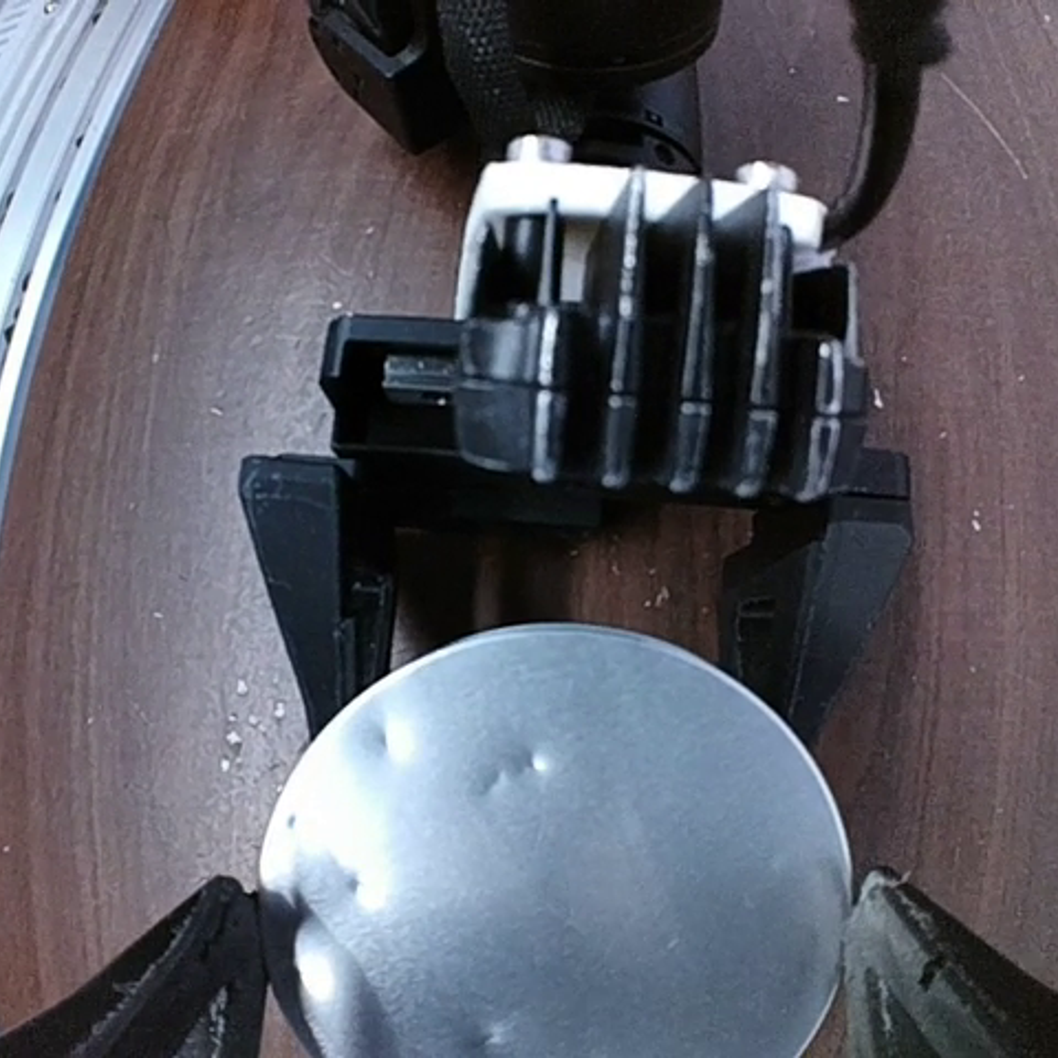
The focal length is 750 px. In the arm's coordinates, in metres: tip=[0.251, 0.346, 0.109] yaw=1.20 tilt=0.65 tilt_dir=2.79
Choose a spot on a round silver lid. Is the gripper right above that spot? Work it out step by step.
Round silver lid: pixel (556, 843)
Where the gripper would land: (552, 924)
Error right in the picture ≈ 0.002 m
Error up in the picture ≈ 0.012 m
Picture right, in the arm's axes = (cos(yaw), sin(yaw)) = (cos(1.20), sin(1.20)) = (0.362, 0.932)
Picture up, in the arm's axes = (-sin(yaw), cos(yaw)) = (-0.932, 0.362)
Move = error right · picture right + error up · picture up = 0.002 · (0.362, 0.932) + 0.012 · (-0.932, 0.362) = (-0.010, 0.006) m
New position = tip + move = (0.251, 0.346) + (-0.010, 0.006) = (0.241, 0.352) m
Length of the move = √((-0.010)² + 0.006²) = 0.012 m
Lined up (within 0.02 m)? 0.012 < 0.02, so yes
